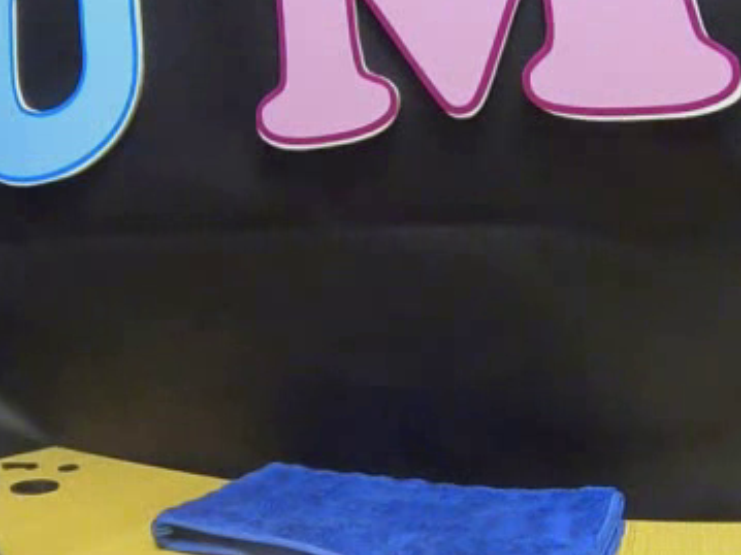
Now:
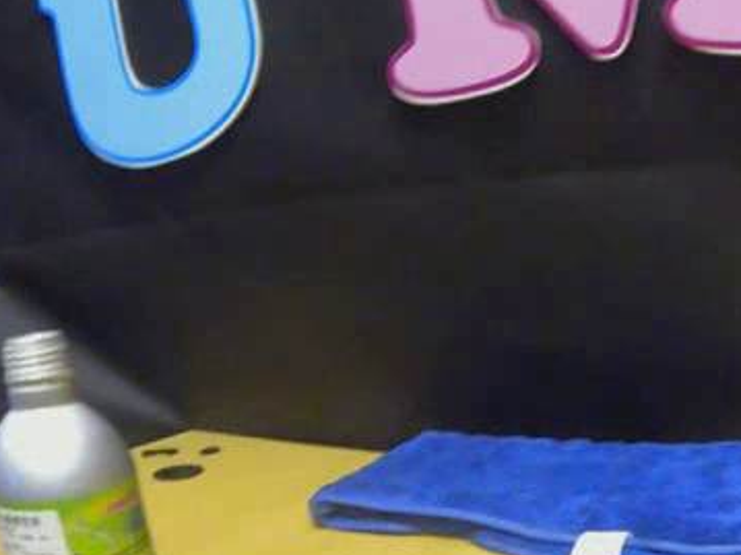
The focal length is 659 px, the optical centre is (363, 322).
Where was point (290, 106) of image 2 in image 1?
[162, 139]
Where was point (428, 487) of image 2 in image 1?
[265, 517]
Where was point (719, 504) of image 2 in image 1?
[537, 548]
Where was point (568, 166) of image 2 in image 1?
[415, 217]
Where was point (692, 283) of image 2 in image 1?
[526, 335]
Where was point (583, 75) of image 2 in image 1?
[438, 131]
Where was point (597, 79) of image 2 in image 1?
[452, 136]
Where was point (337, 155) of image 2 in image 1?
[200, 191]
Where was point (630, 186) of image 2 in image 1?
[473, 240]
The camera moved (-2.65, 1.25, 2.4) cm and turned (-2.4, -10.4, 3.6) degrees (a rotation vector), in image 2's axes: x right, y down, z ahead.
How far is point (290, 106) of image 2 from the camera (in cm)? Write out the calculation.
In image 1: (162, 139)
Lens distortion: too large to triangulate
Depth by eye ~ 54.4 cm
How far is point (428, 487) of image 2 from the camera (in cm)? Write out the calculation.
In image 1: (265, 517)
Lens distortion: too large to triangulate
Depth by eye ~ 49.1 cm
